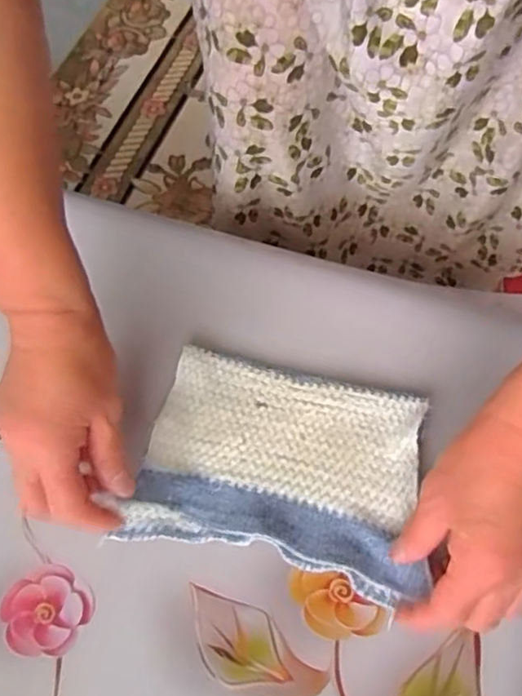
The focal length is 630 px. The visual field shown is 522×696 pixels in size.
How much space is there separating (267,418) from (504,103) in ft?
1.121

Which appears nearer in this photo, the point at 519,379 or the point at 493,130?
the point at 519,379

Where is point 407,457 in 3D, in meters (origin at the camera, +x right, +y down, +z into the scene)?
(0.097, 0.072, 0.414)

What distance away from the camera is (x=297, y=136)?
56.4cm

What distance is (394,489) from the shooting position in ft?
1.337

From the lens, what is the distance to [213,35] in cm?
50.5

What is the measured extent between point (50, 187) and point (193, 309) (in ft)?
0.606

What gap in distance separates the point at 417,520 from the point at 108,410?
0.609 ft

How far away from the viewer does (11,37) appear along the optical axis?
0.296 metres

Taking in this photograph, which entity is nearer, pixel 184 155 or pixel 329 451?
pixel 329 451

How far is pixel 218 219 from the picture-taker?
25.99 inches

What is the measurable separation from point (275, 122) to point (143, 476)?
319 millimetres

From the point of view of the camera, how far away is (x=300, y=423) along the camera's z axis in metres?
0.430

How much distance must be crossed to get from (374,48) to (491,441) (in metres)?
0.298

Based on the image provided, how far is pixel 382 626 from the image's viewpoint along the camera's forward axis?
37.7cm

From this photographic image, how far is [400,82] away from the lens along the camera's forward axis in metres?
0.466

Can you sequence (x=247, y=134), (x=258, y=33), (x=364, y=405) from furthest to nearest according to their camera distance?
(x=247, y=134)
(x=258, y=33)
(x=364, y=405)

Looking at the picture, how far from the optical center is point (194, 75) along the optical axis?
1.200 meters

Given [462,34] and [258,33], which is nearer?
[462,34]

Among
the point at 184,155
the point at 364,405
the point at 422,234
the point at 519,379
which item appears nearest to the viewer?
the point at 519,379

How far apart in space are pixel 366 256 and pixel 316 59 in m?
0.287

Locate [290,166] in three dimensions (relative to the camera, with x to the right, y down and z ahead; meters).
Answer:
(0.028, -0.169, 0.585)

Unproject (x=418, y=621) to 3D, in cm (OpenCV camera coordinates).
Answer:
(8.7, 15.1, 34.8)
